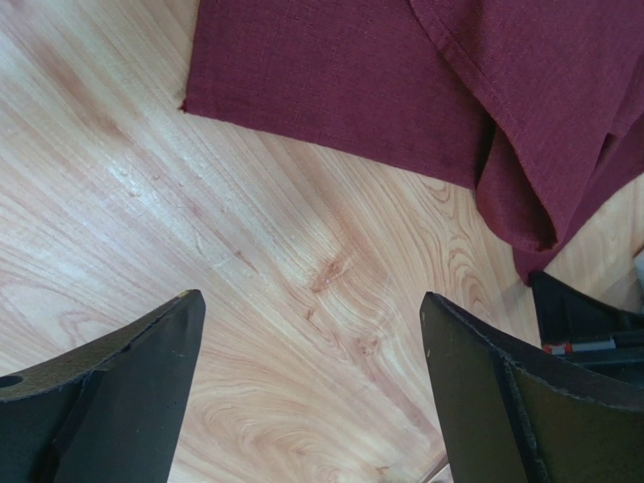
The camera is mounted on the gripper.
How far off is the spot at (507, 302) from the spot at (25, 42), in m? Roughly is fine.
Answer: 0.42
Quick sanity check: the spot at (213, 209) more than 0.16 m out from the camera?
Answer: yep
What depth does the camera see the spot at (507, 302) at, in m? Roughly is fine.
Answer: 0.42
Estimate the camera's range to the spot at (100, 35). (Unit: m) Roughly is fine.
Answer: 0.17
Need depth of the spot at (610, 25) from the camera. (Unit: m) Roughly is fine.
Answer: 0.27
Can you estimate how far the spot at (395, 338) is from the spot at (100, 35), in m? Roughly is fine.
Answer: 0.29
